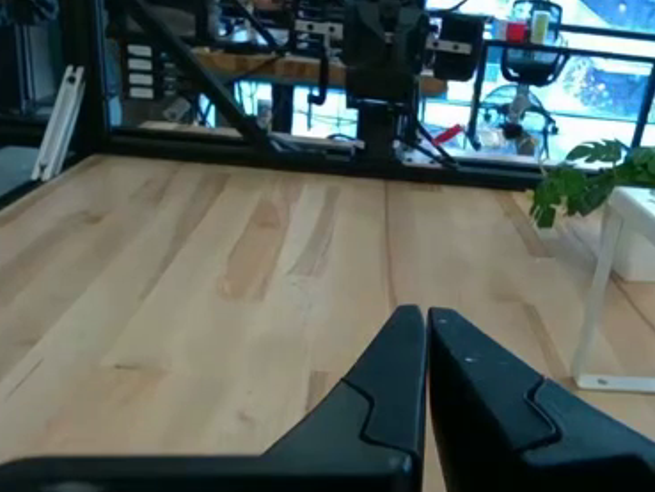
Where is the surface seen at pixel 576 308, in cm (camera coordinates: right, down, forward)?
(21.1, 5.3, 47.5)

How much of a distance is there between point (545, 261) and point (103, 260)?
40.7cm

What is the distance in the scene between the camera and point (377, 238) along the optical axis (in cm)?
58.4

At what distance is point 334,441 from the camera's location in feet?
0.202

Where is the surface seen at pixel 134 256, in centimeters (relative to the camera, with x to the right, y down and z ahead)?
(-16.5, 0.9, 51.6)

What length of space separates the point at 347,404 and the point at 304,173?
704mm

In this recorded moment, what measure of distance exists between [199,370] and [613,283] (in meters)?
0.379

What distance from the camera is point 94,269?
49.2 centimetres

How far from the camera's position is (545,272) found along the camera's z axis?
536 mm

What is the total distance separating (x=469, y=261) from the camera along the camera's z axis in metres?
0.547

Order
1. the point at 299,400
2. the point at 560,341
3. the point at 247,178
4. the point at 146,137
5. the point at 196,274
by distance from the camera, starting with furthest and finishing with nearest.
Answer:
the point at 146,137, the point at 247,178, the point at 196,274, the point at 560,341, the point at 299,400

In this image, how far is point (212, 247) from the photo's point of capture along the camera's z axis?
545mm

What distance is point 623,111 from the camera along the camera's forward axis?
11.060 ft

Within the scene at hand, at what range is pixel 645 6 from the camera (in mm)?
3213

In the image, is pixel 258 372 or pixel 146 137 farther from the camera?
pixel 146 137

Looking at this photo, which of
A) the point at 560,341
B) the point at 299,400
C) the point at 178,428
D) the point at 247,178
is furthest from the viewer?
the point at 247,178

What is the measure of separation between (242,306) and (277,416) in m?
0.126

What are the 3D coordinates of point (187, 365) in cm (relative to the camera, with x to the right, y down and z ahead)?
(-8.9, 7.6, 38.3)

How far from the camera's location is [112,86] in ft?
2.519

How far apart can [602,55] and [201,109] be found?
10.439 feet

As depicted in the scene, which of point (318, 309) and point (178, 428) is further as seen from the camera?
point (318, 309)

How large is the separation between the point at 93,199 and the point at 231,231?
0.547 ft

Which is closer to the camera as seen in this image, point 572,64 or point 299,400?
point 299,400
